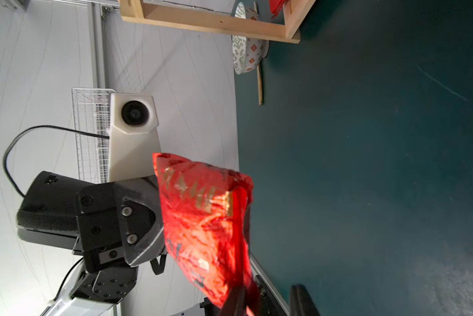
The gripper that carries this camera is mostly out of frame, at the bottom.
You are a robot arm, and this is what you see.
* **the red bag seen at x=205, y=193 camera depth:** 9.2 centimetres
* **forward reach from the jaw tips to the patterned bowl seen at x=249, y=50:** 40.0 centimetres
* **planar TCP move to the red bag seen at x=205, y=193:** 2.4 centimetres to the left, 3.9 centimetres up
* **the patterned bowl seen at x=249, y=50 left or right of hand:** left
